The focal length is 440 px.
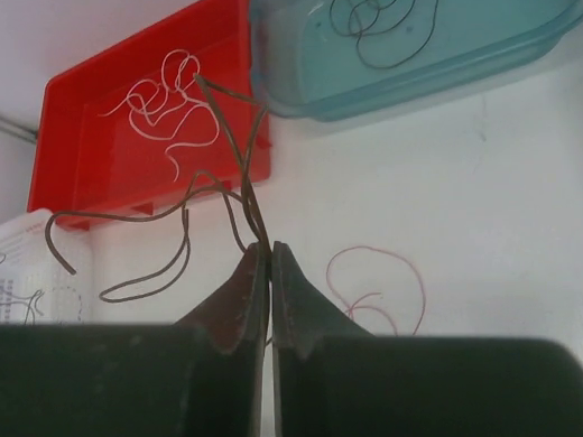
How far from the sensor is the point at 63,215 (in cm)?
65.6

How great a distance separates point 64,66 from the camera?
755 millimetres

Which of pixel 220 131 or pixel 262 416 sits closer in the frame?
pixel 262 416

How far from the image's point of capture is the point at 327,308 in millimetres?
90

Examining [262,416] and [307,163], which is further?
[307,163]

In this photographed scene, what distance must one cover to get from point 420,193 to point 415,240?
53 mm

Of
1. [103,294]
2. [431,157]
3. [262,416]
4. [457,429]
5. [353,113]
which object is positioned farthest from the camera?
[103,294]

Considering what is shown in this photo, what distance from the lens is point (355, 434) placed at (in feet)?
0.097

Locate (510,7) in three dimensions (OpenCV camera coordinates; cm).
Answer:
(25.0, -24.2, 49.8)

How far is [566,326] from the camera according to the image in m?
0.398

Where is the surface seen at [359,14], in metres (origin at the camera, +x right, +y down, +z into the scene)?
(0.093, -0.280, 0.591)

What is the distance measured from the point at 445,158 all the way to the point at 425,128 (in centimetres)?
4.6

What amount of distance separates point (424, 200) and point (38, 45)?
0.667 meters

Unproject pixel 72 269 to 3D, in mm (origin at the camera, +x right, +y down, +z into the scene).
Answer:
(-341, 79, 666)

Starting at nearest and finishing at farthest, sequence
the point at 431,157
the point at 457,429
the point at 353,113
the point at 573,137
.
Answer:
the point at 457,429 < the point at 573,137 < the point at 431,157 < the point at 353,113

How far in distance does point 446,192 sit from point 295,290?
1.358ft

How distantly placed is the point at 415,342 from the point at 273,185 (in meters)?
0.550

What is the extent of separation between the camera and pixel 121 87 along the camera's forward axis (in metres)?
0.774

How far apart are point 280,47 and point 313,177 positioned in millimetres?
206

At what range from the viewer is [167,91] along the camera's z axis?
71.7cm

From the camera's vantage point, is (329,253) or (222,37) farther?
(222,37)

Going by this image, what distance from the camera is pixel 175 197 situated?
60.3 centimetres

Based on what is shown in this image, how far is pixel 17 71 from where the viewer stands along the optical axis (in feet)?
2.484
